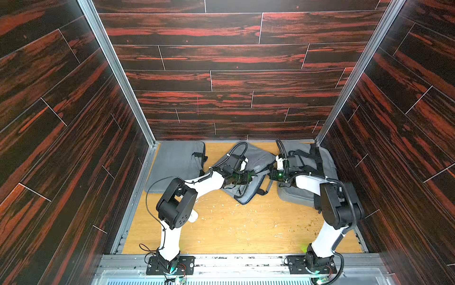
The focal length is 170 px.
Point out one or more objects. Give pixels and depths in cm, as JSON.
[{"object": "front aluminium rail", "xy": [212, 269], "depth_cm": 74.9}]
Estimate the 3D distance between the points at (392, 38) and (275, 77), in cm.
48.2
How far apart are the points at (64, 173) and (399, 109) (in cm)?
124.7
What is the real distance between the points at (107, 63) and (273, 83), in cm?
81.3
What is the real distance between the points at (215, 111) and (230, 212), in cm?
58.1
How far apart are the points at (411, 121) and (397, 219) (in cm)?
37.6
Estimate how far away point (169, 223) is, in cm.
51.6
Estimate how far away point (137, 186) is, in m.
1.052
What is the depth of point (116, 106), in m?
0.874
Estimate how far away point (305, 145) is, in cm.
111.6
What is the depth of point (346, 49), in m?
0.807
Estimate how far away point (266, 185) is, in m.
0.992
